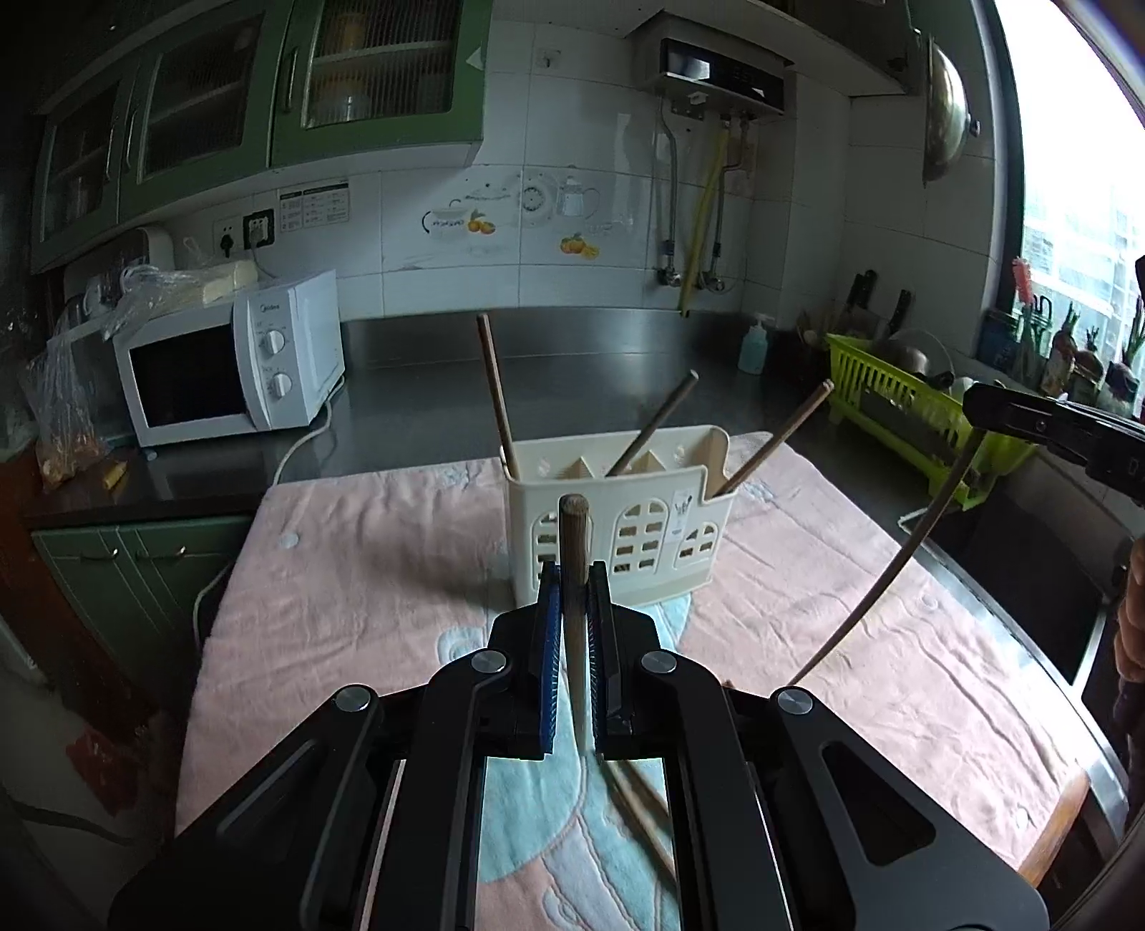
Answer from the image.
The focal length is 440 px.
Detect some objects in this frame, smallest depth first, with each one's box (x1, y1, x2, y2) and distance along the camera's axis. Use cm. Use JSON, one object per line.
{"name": "green plastic dish rack", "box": [827, 334, 1036, 509], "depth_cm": 74.6}
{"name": "soap dispenser bottle", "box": [738, 314, 775, 375], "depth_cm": 105.7}

